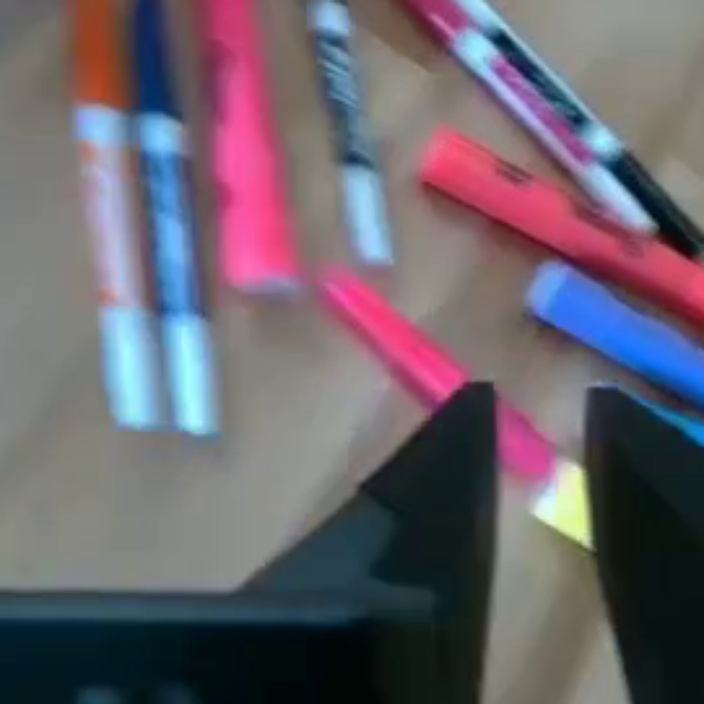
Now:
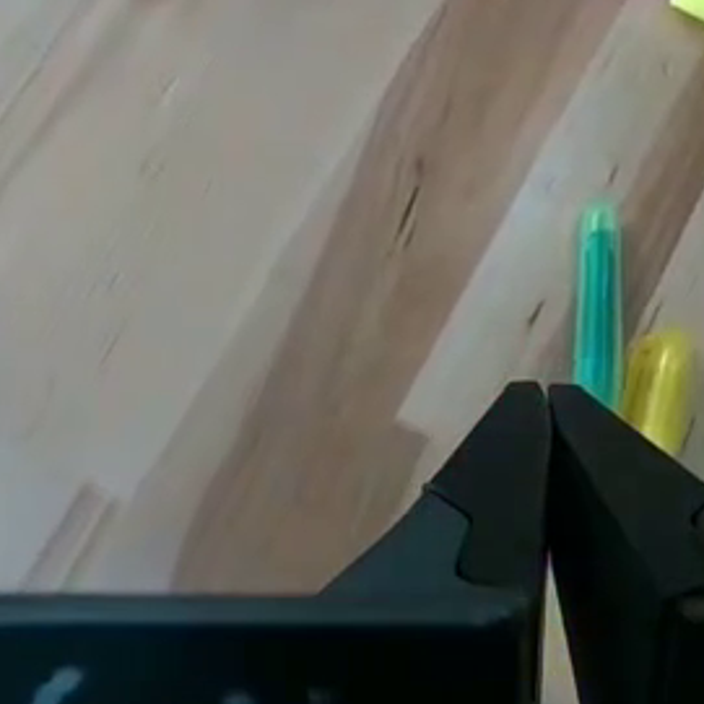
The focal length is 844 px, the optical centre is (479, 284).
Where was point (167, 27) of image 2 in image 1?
out of view
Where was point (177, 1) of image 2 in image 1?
[15, 526]
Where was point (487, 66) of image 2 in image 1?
hidden
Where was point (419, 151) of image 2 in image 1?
hidden
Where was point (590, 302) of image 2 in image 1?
out of view
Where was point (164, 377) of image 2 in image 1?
out of view
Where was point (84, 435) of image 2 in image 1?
out of view
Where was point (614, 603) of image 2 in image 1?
on the gripper
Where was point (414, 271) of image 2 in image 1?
out of view
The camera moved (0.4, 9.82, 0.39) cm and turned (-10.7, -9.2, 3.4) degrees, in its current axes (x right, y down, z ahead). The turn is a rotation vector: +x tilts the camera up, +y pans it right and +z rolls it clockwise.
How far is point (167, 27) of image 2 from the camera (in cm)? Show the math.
Same point in image 1: out of view, so can't triangulate
Depth: about 21.8 cm
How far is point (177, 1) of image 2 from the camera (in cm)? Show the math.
Same point in image 1: (15, 526)
Lens distortion: small
Corrected for the turn = (15, 526) rotated by (10.7, 9.2, -3.4) degrees = (200, 372)
Disparity in y = 372 - 1 = 371 px
Pixels from centre = 372 - 284 = 88 px
Depth = (focal length * move down - pixels from centre * move ahead) / disparity = (844 * 9.82 - 88 * 0.39) / 371 = (8288.08 - 34.32) / 371 = 8253.76 / 371 = 22.2 cm
